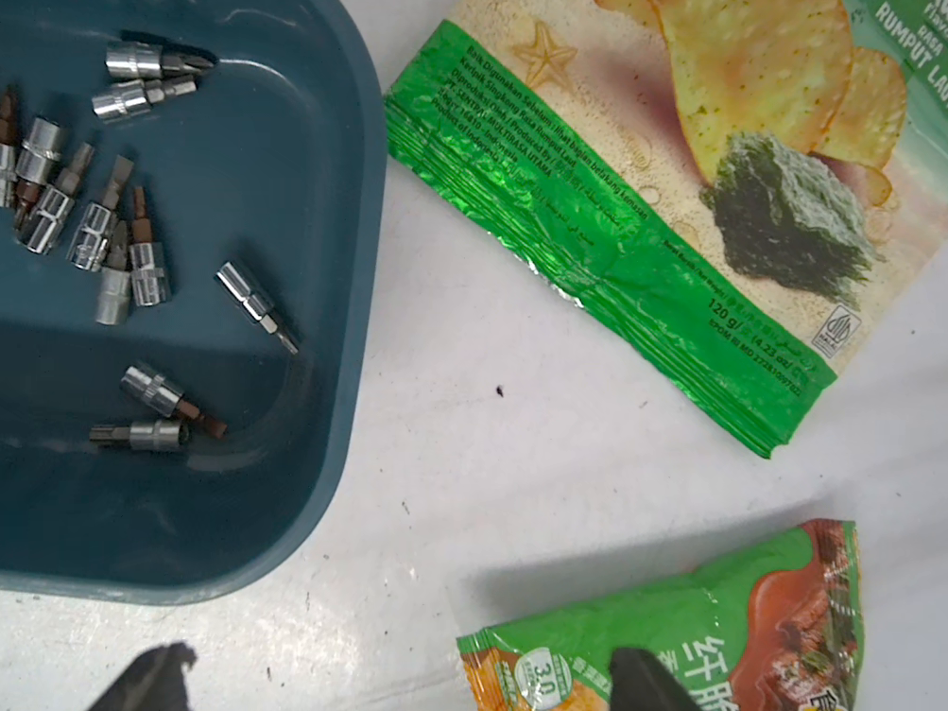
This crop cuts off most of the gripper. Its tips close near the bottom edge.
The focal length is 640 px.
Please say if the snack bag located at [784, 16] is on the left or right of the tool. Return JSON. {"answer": "right"}
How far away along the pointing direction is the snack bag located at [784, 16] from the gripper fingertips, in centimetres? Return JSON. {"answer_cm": 16.4}
